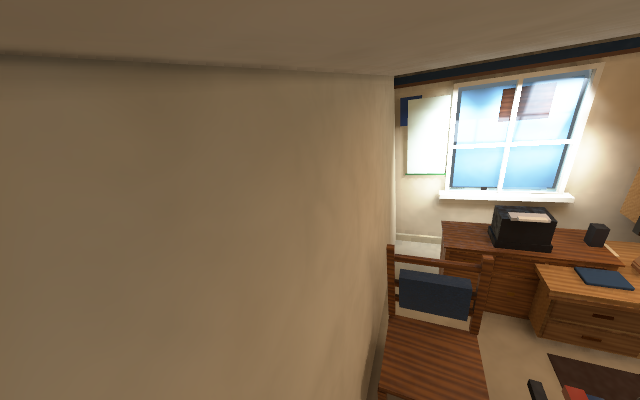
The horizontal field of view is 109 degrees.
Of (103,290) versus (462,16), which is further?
(462,16)

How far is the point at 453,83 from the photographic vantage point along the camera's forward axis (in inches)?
111.99

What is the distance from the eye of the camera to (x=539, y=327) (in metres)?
2.222

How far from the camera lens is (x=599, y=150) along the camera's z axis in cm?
261.1

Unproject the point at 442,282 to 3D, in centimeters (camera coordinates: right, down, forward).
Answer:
(96.3, 64.9, 180.3)

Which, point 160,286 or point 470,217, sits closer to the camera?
point 160,286

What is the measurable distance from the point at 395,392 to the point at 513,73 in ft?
11.158

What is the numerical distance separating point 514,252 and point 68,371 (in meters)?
2.958

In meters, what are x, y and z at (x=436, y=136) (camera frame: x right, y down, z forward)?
(1.581, -0.862, 3.111)

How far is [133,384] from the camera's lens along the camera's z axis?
34.3cm

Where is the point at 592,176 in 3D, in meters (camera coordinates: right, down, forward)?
(3.249, -0.280, 2.733)

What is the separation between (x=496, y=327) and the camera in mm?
2456

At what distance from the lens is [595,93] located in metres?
2.376

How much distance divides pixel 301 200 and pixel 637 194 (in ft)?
12.889

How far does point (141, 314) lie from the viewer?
1.147 feet

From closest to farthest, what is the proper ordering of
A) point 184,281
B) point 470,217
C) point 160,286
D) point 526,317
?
point 160,286
point 184,281
point 526,317
point 470,217

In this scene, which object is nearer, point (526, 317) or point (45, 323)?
point (45, 323)

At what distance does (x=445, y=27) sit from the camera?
0.445m

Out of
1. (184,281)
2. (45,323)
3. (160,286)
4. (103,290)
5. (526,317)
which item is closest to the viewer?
(45,323)

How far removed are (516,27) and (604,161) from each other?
343.9 cm

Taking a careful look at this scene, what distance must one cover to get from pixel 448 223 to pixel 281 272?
8.925 ft

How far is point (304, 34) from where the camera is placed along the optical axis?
13.08 inches

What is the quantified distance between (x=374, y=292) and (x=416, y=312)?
0.912 meters
